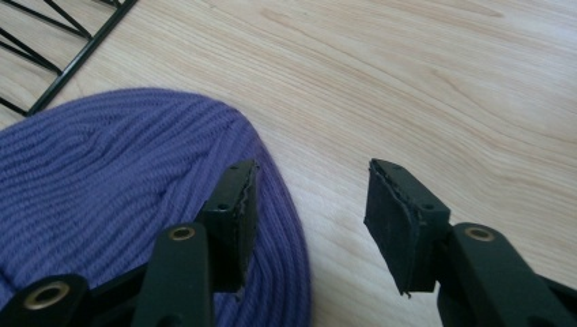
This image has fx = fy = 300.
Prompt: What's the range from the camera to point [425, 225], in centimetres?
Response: roughly 7.1 cm

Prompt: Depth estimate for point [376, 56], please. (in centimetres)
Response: roughly 17.9 cm

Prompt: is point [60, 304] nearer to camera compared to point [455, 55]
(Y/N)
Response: Y

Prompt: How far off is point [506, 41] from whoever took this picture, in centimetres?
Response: roughly 17.5 cm

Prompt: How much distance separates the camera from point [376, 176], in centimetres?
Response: roughly 9.6 cm

